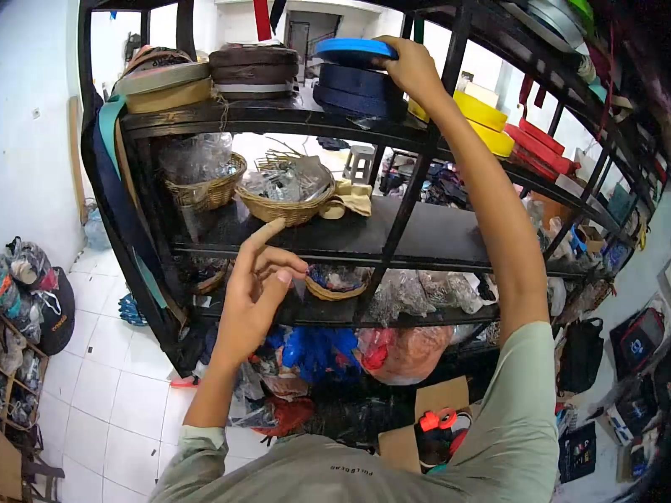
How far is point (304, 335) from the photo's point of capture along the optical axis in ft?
2.431

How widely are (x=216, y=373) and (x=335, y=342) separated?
551mm

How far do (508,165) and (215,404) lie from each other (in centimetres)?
62.7

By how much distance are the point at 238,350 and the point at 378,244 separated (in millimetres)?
399

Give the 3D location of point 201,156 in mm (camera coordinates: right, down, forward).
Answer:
(-298, -223, 504)

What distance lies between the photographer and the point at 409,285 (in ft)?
2.600

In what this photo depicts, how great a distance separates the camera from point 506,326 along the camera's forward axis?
0.747ft

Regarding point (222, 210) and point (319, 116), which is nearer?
point (319, 116)

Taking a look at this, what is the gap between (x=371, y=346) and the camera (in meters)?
0.765

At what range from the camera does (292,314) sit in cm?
74.1

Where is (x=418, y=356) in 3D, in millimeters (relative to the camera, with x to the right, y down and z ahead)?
(302, 363, 829)

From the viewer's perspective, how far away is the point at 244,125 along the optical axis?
32.3cm

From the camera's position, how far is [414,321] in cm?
81.5

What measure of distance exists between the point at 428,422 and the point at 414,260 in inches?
26.85

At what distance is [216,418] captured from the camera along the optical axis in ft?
0.907

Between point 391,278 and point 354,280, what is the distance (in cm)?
10.1

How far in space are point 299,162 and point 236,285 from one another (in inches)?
15.75

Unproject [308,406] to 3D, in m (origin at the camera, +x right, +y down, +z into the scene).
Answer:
(-0.131, 0.835, 1.215)

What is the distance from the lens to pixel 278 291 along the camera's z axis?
0.785 ft
